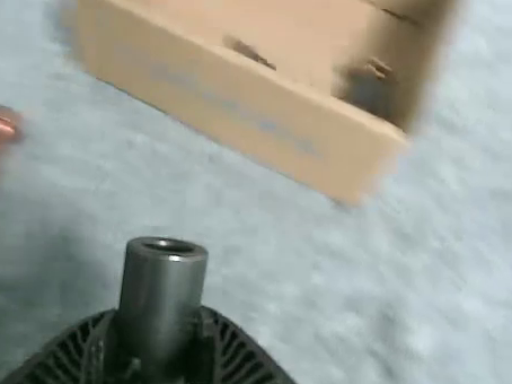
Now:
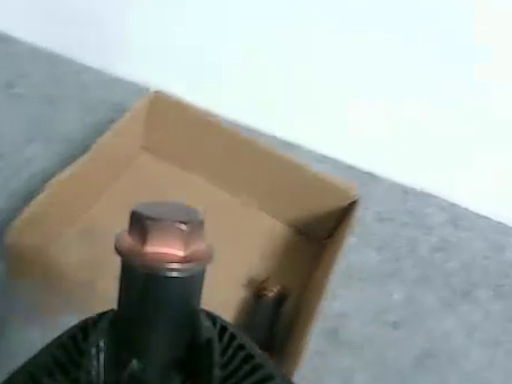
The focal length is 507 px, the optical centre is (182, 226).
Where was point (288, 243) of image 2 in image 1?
[382, 27]
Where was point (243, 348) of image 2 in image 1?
on the gripper
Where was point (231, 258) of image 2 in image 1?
[320, 44]
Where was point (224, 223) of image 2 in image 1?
[310, 9]
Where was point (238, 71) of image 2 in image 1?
out of view
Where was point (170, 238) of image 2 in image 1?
moved
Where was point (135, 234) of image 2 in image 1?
moved
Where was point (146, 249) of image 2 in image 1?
moved
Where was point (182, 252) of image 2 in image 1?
moved
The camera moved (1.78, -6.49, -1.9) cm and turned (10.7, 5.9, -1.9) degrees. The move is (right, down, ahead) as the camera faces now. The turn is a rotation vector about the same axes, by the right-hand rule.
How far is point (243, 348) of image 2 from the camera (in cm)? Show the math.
Match in image 1: it moves with the camera, so can't triangulate
Depth ≈ 11.1 cm
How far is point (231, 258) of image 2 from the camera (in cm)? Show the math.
Match in image 1: (320, 44)
Lens distortion: small
Corrected for the turn = (320, 44) rotated by (-10.7, -5.9, 1.9) degrees = (264, 152)
Disparity in y = 152 - 258 = -106 px
Pixels from centre = 152 - 226 = -74 px
Depth = (focal length * move down - pixels from centre * move ahead) / disparity = (507 * (-6.49) - (-74) * (-1.9)) / (-106) = (-3290.43 - 140.6) / (-106) = -3431.03 / (-106) = 32.4 cm
